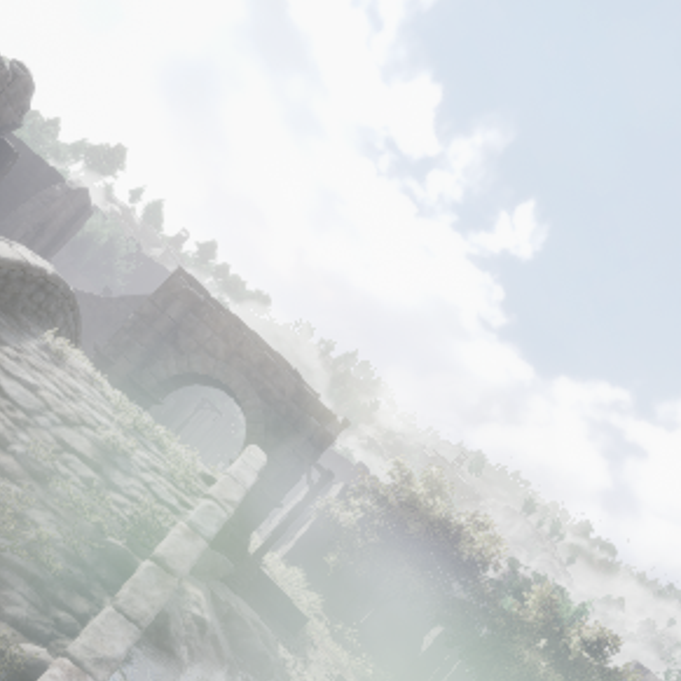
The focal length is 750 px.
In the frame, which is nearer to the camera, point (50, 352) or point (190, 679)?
point (50, 352)

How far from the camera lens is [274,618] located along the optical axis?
23.7m

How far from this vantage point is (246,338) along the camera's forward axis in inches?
1008

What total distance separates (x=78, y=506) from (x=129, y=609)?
5.70 ft

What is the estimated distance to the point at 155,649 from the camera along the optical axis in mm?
13381

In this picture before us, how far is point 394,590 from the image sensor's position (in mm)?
33451

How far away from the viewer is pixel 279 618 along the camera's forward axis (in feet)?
78.2

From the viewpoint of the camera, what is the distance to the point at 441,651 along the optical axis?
134 ft

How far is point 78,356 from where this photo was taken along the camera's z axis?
11094 mm

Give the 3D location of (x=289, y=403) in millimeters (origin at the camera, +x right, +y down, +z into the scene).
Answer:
(-1668, 2336, 25278)

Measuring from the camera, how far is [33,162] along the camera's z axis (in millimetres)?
46046

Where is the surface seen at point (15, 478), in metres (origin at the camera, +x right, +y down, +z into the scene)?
(-2.95, 1.32, 6.90)

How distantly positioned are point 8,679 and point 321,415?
20237mm

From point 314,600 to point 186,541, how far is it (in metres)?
31.2

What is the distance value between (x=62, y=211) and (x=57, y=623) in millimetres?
40840

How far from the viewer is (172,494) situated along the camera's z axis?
336 inches

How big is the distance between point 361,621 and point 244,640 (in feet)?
53.1

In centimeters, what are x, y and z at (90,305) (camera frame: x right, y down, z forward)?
(-1128, -115, 3583)

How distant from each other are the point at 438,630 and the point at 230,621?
87.1 ft
